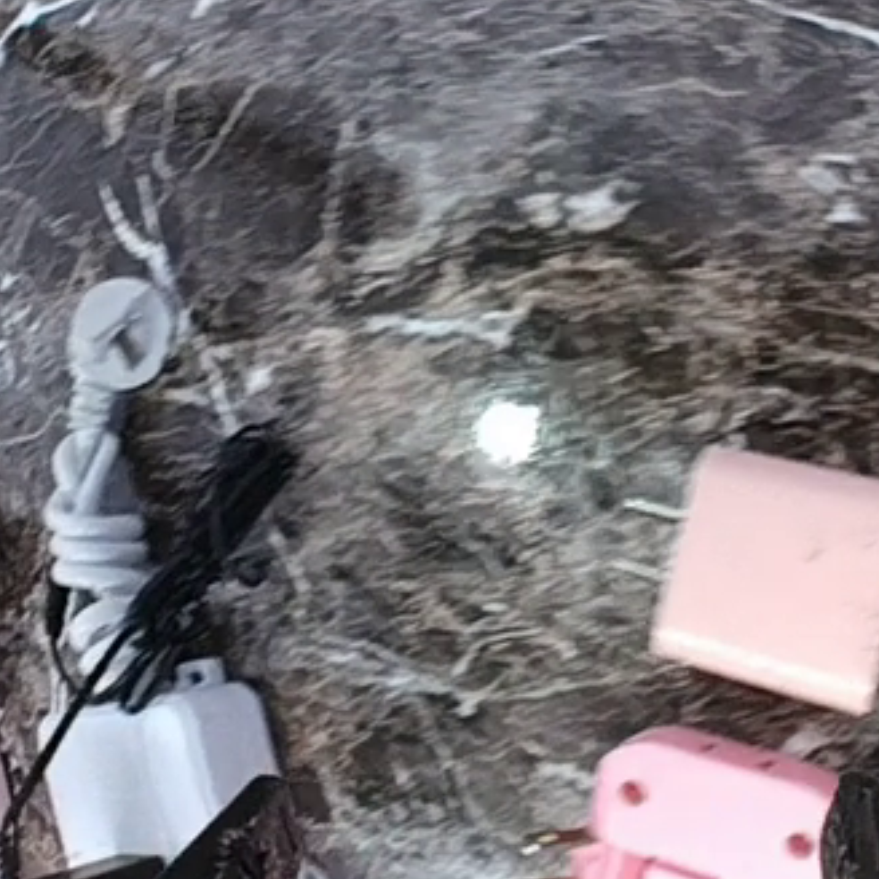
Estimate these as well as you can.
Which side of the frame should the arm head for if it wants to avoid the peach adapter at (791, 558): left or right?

left

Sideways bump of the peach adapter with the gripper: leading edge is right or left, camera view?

right

